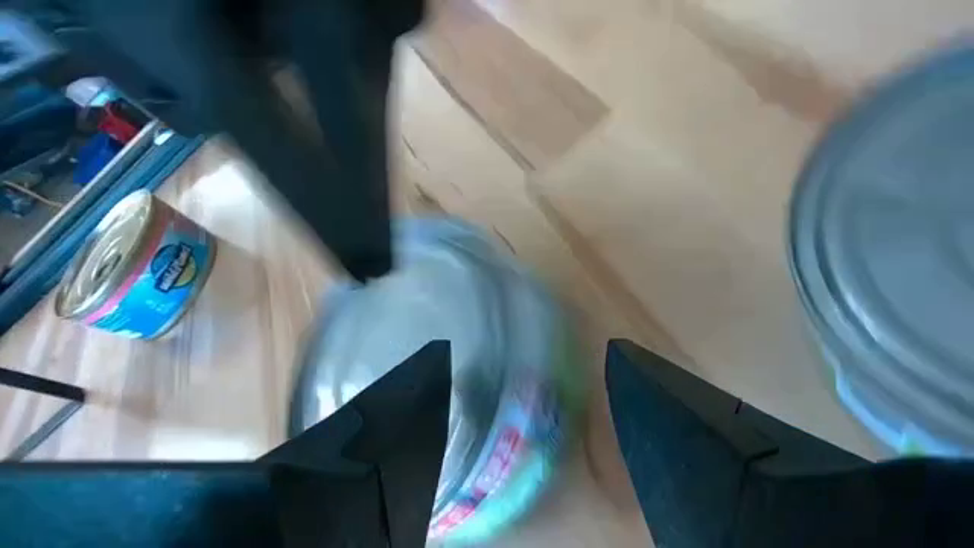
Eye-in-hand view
What's the approach-axis offset to the tin seen at (137, 274) from the fingertips?
a: 33.5 cm
b: 71.4 cm
c: 15.7 cm
d: 152.3 cm
Answer:
c
gripper to the silver lid seen at (884, 195) move?? left right up down fwd back
a: left 6.4 cm; down 3.9 cm; back 0.4 cm
b: left 6.4 cm; up 3.9 cm; back 0.4 cm
c: right 6.4 cm; down 3.9 cm; back 0.4 cm
d: right 6.4 cm; up 3.9 cm; back 0.4 cm
Answer:
d
left or right to line up w/ the tin seen at (137, 274)?
a: left
b: right
Answer:
a
